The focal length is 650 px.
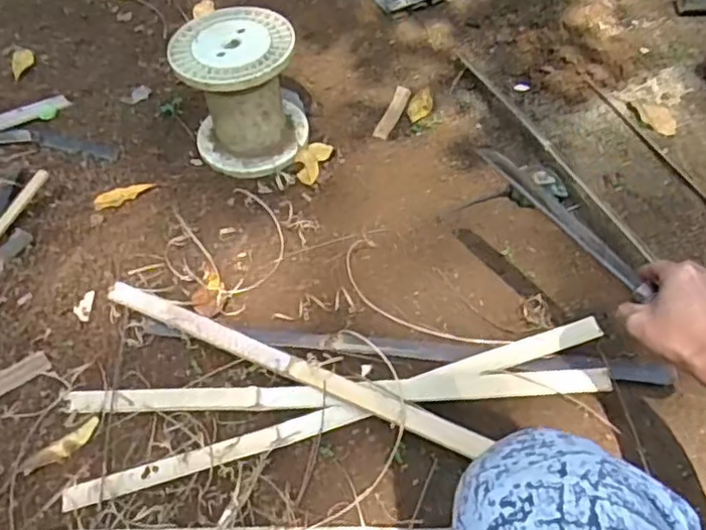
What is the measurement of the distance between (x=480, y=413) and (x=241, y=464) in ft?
0.987

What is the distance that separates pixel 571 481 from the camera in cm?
33.6

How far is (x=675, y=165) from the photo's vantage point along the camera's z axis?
108.3 cm

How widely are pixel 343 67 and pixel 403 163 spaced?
33.0 centimetres

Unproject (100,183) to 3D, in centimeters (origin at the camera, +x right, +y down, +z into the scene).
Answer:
(-42.9, -13.8, 111.0)

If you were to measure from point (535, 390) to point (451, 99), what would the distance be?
63.5 cm

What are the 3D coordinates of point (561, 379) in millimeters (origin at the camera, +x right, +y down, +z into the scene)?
(258, 141, 809)

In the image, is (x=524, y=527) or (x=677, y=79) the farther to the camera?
(x=677, y=79)

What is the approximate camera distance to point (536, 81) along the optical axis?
49.35 inches

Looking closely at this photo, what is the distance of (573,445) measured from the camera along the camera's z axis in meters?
0.369

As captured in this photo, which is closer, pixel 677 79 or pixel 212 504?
pixel 212 504

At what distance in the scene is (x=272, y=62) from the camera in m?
1.021

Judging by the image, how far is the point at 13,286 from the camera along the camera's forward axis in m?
0.920

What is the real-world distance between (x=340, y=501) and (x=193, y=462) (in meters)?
0.186

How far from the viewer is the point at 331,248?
100.8 centimetres

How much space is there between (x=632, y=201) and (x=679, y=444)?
1.352 feet

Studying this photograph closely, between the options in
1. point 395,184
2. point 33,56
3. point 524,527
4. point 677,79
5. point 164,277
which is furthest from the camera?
point 33,56

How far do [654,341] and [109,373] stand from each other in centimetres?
66.7

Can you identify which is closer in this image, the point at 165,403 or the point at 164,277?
the point at 165,403

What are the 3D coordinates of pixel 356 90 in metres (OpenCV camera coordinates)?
(0.006, -0.342, 1.280)

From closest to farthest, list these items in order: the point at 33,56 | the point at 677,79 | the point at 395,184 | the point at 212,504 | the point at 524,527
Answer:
1. the point at 524,527
2. the point at 212,504
3. the point at 395,184
4. the point at 677,79
5. the point at 33,56

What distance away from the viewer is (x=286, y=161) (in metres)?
1.139

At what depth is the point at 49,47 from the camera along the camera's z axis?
4.658 feet
